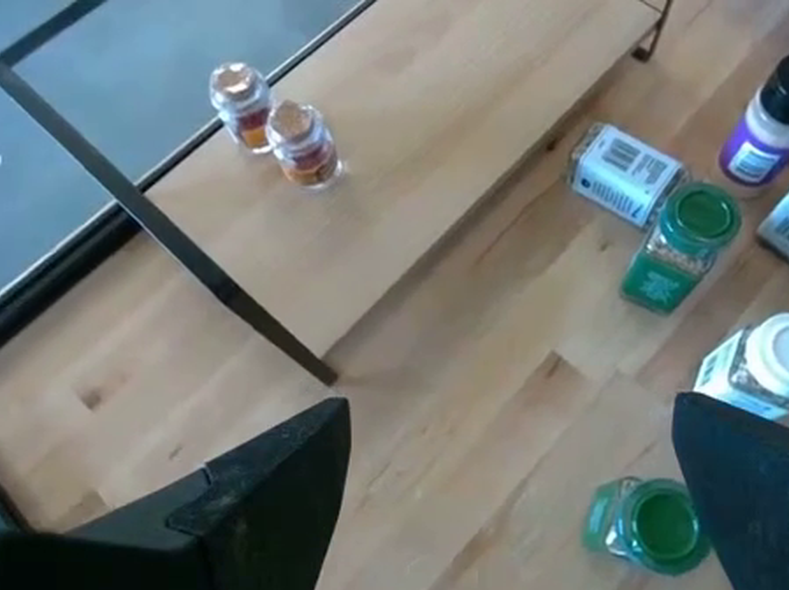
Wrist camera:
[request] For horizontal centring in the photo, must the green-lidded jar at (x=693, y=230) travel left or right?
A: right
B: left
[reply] B
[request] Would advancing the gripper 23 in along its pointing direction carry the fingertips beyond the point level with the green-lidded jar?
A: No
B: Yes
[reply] B
